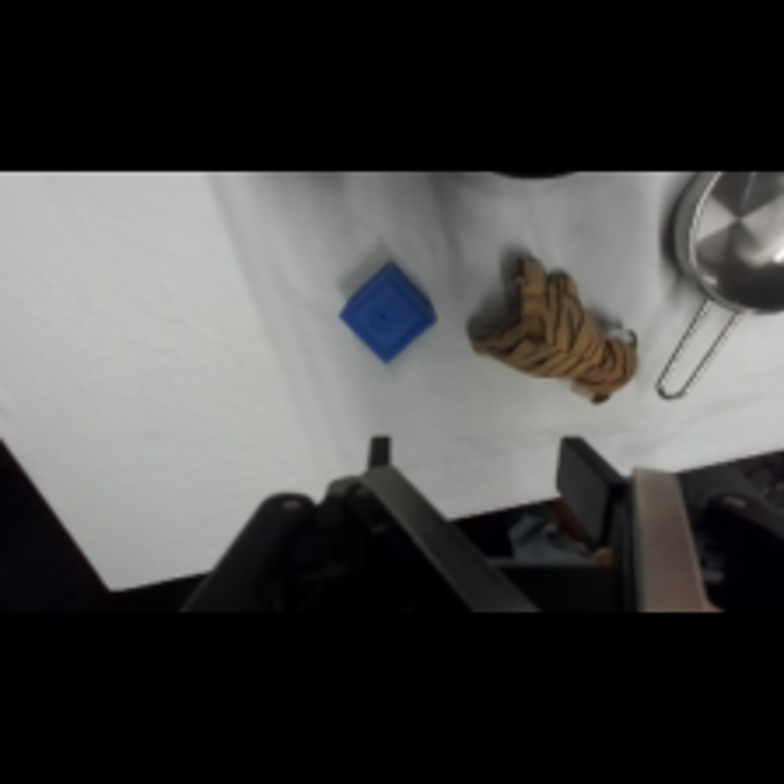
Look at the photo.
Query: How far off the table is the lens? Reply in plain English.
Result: The camera is at 38.1 centimetres.
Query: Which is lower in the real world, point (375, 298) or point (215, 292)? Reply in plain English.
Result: It's point (215, 292).
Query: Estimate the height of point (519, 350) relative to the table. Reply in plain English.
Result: It's 6.8 centimetres up.
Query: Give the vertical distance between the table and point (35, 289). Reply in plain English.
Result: It's 0.0 centimetres up.
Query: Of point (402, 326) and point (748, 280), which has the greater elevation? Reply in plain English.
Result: Point (402, 326) is higher.
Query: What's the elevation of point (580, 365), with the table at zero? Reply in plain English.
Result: Its height is 6.1 centimetres.
